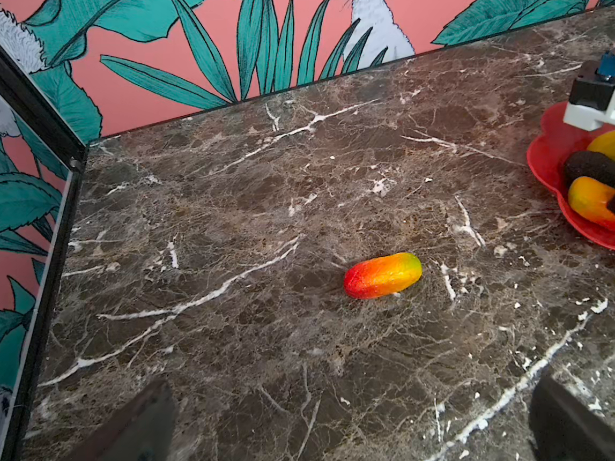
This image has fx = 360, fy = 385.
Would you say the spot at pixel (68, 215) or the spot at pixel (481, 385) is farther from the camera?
The spot at pixel (68, 215).
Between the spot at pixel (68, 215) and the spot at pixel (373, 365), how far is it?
About 49.3 cm.
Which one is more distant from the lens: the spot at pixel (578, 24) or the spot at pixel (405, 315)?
The spot at pixel (578, 24).
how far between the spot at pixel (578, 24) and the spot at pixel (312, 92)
About 50.5 cm.
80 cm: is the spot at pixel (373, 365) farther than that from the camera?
Nope.
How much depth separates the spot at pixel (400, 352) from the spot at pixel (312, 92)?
About 24.0 cm.
